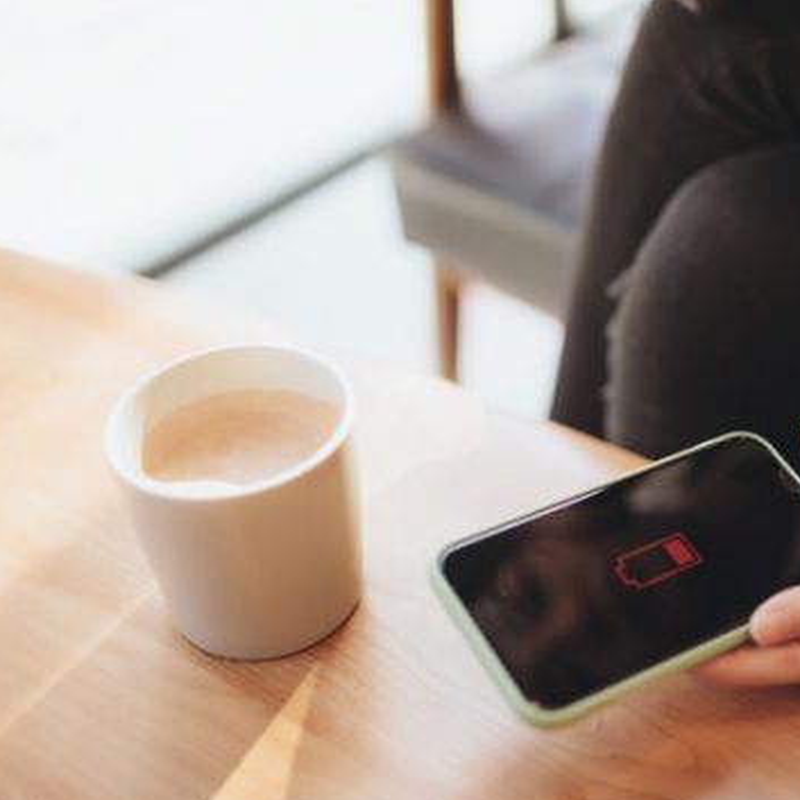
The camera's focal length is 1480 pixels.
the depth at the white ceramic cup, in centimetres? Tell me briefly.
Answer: Looks like 45.5 cm.
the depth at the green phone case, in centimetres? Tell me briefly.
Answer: Looks like 46.8 cm.
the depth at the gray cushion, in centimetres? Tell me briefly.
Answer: Looks like 95.2 cm.
